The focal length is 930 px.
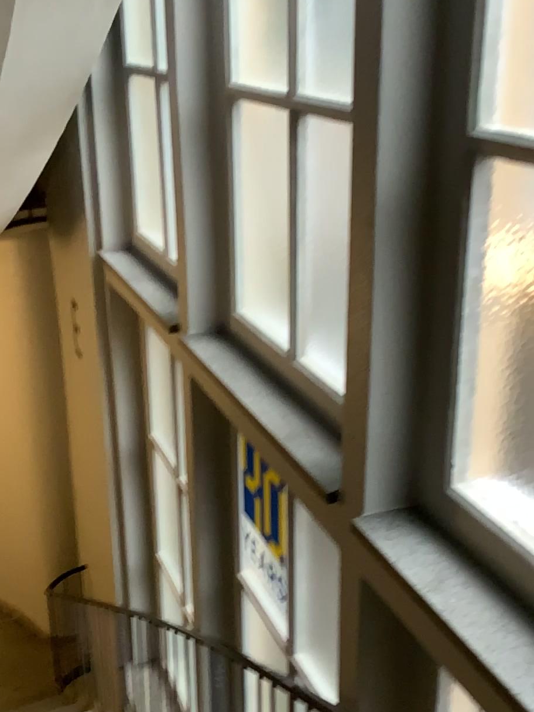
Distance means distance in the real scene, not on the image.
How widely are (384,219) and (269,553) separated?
1867 millimetres

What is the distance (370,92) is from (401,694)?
64.9 inches

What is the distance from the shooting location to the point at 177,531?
4507 mm

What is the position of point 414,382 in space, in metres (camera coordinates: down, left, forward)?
(0.07, -0.37, 2.33)

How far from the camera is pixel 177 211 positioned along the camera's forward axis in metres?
3.83

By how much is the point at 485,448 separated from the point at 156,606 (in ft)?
10.0

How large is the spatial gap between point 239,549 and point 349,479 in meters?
1.68

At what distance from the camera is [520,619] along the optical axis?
6.57ft

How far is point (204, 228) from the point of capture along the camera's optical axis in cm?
380

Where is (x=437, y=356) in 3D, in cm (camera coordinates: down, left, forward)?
(0, -41, 226)

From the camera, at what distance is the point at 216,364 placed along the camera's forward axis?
11.6 feet

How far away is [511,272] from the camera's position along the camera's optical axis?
7.10 ft

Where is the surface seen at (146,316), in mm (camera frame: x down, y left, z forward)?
(-186, 567, 4448)

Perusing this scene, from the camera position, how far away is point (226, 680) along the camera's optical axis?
423 centimetres

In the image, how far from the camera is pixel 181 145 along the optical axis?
3703 millimetres

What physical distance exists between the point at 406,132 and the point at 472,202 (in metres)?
0.22

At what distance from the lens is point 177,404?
4.26 m

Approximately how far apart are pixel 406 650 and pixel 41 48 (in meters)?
2.23
